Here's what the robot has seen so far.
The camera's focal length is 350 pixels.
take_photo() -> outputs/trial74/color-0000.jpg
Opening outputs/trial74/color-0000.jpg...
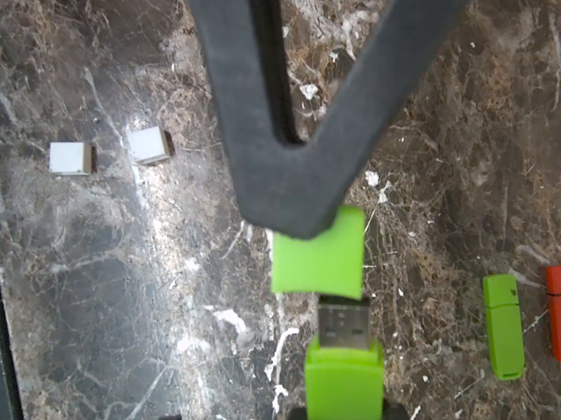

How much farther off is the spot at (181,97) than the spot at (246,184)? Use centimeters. 16.3
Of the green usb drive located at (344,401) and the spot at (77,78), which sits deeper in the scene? spot at (77,78)
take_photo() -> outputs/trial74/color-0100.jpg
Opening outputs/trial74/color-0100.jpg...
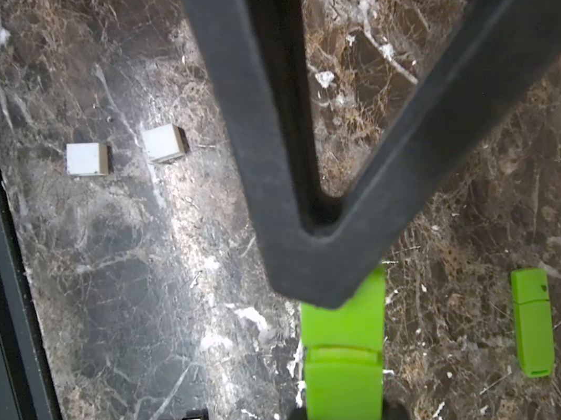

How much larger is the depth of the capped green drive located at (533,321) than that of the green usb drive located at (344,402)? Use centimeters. 9.7
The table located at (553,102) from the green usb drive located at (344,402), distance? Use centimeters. 20.7
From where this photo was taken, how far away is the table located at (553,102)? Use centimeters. 18.4
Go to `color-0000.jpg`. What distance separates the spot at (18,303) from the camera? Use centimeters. 22.8
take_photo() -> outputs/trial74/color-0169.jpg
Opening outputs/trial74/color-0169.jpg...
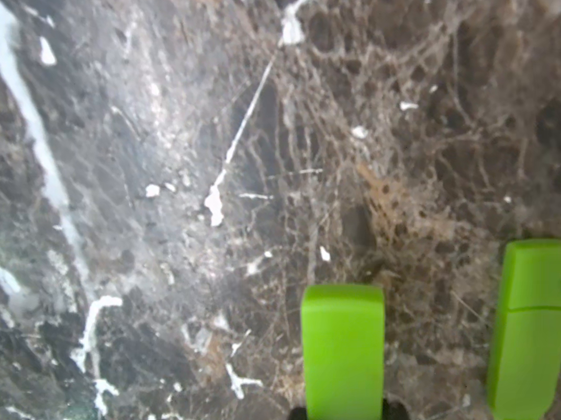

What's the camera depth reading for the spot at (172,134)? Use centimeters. 10.2
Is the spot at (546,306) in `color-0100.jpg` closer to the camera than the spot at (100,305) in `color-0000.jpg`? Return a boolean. True
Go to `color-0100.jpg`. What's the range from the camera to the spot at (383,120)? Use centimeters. 20.0
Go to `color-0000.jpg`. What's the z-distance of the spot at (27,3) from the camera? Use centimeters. 24.0
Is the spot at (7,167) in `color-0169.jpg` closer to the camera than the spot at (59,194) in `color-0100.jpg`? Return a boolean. True
